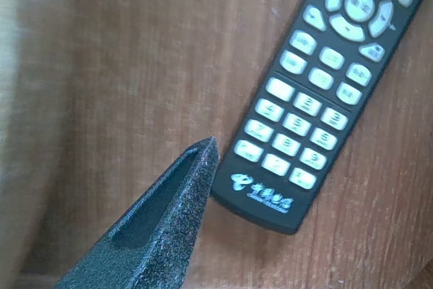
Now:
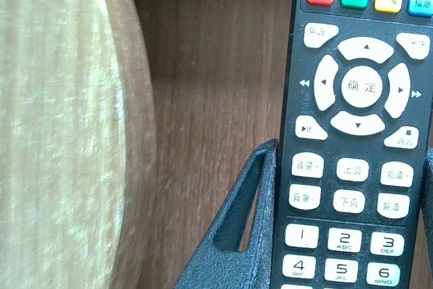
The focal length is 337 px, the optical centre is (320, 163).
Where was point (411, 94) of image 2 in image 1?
moved
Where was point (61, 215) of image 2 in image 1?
out of view
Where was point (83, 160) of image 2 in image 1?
out of view
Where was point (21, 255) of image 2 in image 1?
out of view
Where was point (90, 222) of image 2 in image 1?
out of view
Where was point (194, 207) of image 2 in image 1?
[143, 111]
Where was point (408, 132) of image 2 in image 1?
moved
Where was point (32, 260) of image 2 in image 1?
out of view
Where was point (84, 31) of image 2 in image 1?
out of view
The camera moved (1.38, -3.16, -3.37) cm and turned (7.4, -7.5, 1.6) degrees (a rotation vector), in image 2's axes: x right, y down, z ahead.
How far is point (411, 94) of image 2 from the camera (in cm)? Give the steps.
Match in image 1: it moved, so can't triangulate
Depth by eye ≈ 10.5 cm
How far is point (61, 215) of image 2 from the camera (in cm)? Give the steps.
Match in image 1: out of view, so can't triangulate
Depth by eye ≈ 13.3 cm
